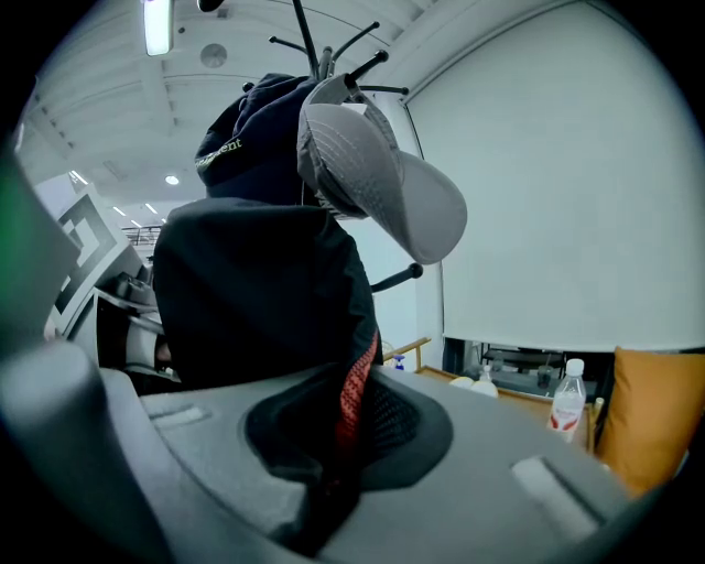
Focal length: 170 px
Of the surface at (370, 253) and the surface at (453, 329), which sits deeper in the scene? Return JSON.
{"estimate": "surface at (370, 253)"}
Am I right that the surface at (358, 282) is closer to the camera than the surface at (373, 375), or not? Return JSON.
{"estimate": false}
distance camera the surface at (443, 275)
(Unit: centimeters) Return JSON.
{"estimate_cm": 87.1}
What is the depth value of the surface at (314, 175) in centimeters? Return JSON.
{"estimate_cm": 12.4}
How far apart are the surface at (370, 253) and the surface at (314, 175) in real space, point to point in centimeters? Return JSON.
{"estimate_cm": 103.5}
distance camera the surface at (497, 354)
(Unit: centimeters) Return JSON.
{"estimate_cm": 100.7}
